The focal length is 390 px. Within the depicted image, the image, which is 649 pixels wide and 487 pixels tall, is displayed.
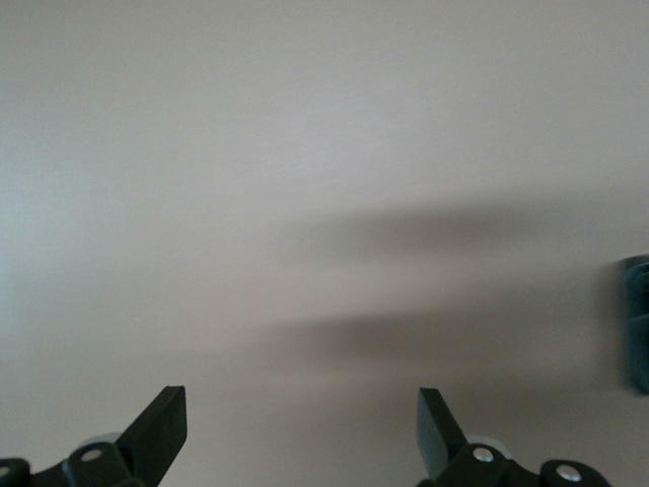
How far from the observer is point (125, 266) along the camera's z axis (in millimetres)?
289

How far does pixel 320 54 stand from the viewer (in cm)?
24.0

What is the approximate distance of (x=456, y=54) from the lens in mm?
228

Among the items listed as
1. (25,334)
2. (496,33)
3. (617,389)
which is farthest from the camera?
(25,334)

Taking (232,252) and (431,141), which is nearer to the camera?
(431,141)

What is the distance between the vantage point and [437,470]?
0.392 ft

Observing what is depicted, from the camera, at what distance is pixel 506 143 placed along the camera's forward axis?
23.3 cm

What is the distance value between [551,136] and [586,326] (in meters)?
0.120

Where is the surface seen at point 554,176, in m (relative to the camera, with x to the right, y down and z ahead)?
(0.135, -0.043, 0.232)

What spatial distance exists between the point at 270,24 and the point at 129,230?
0.171 m

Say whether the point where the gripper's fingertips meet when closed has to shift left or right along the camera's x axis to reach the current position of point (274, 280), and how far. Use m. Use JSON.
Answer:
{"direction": "left", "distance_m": 0.027}

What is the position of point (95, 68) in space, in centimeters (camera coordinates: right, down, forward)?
(-15.8, -12.2, 26.5)

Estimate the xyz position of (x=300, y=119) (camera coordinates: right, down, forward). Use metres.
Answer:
(-0.017, -0.082, 0.249)

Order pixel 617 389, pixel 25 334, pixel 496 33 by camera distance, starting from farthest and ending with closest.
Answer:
pixel 25 334 → pixel 617 389 → pixel 496 33

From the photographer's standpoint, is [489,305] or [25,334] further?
[25,334]

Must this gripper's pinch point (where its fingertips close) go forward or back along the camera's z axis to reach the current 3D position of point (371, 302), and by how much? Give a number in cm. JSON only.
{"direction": "forward", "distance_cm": 9.9}

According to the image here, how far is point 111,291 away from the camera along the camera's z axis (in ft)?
0.967

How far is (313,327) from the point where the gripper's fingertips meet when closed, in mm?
109

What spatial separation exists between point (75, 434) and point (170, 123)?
268mm

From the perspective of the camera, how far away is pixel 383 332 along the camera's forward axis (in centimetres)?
26.6

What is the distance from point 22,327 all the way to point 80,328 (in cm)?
5.3

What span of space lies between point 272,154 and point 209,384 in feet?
0.577

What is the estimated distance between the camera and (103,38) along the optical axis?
0.260m

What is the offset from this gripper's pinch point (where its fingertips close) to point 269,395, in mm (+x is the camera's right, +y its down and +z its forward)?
(-33, 46, 124)

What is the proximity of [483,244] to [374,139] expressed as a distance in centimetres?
9.4

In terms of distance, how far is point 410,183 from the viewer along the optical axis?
246mm
